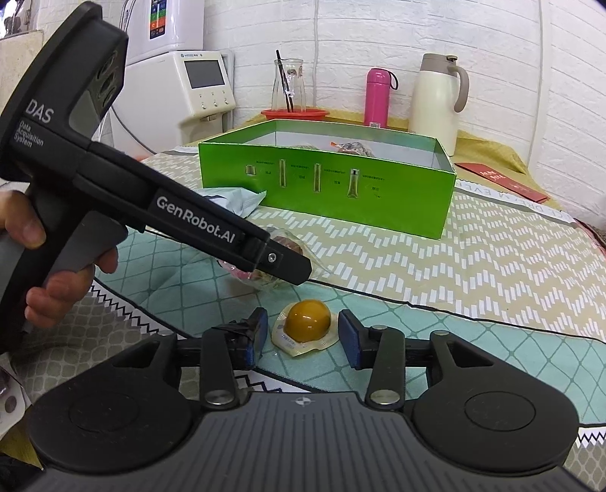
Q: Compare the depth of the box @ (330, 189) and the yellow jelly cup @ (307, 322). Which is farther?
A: the box
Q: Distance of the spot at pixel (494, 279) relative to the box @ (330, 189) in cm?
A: 17.3 centimetres
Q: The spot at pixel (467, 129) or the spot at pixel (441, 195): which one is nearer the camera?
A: the spot at pixel (441, 195)
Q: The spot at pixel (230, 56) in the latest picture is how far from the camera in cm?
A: 76.5 centimetres
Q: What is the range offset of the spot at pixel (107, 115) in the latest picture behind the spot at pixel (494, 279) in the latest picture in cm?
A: 61.4 centimetres
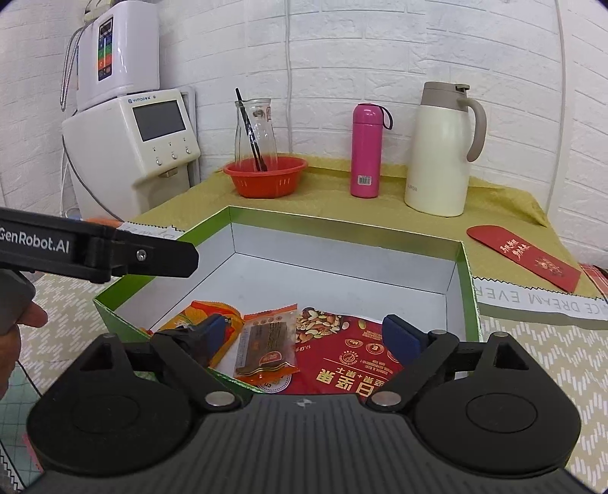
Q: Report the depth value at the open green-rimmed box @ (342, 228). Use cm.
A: 30.2 centimetres
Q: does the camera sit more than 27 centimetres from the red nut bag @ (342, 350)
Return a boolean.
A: false
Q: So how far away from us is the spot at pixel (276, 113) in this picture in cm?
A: 63.8 centimetres
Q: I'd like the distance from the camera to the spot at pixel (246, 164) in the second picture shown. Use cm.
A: 57.2 centimetres
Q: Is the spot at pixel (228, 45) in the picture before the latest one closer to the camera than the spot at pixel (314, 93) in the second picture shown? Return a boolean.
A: false
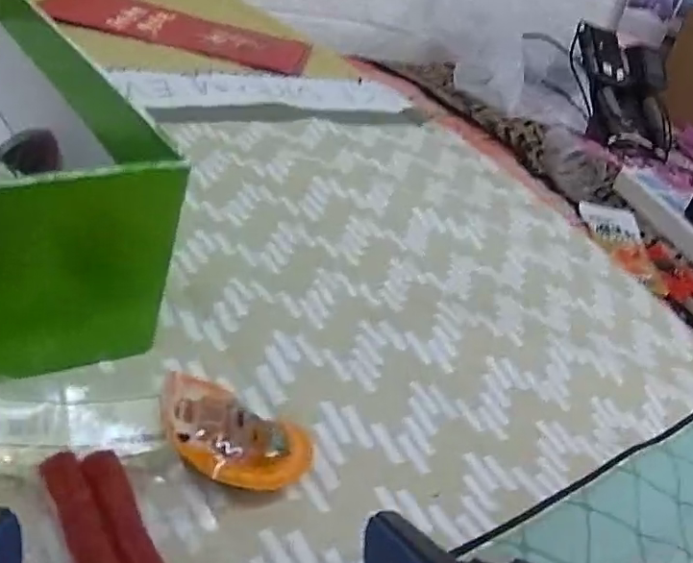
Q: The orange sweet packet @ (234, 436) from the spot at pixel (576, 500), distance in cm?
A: 12.2 centimetres
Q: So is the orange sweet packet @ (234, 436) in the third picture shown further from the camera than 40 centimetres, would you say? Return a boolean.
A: false
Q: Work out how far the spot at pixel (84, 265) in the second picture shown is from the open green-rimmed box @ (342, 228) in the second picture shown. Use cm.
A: 25.2 centimetres
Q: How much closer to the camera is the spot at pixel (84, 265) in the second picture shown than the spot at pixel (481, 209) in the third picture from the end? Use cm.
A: 23.9 centimetres
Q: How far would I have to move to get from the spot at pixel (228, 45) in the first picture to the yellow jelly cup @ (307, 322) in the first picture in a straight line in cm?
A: 97.3 centimetres
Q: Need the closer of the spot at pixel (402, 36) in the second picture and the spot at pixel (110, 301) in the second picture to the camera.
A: the spot at pixel (110, 301) in the second picture
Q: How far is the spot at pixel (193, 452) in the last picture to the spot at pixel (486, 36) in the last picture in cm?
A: 83.5 centimetres
